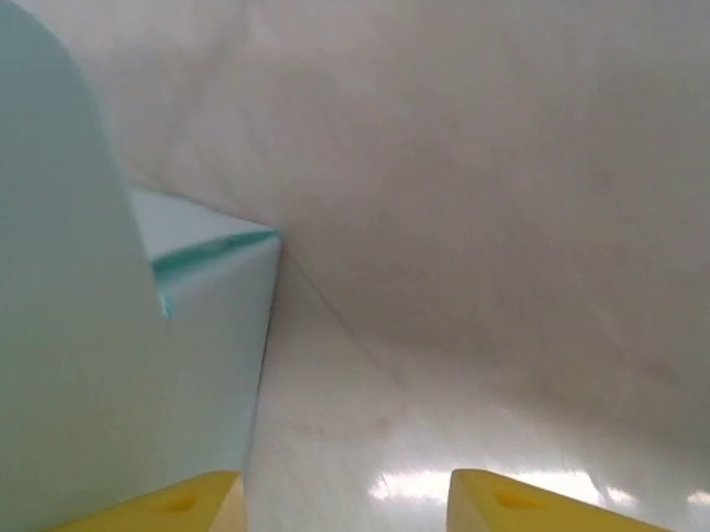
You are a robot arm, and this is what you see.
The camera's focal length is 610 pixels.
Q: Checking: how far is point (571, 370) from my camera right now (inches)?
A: ~4.1 inches
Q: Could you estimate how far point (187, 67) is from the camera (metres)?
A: ~0.122 metres
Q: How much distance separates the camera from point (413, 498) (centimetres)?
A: ~12.1 centimetres
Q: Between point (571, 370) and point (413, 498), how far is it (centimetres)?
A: ~4.2 centimetres
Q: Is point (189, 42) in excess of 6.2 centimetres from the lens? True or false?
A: True
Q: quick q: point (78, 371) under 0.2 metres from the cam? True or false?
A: True
